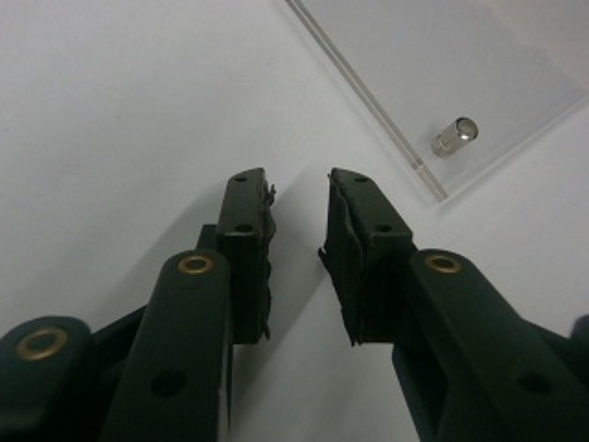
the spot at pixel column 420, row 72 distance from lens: 142 mm.
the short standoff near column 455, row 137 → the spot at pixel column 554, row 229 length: 46 mm.
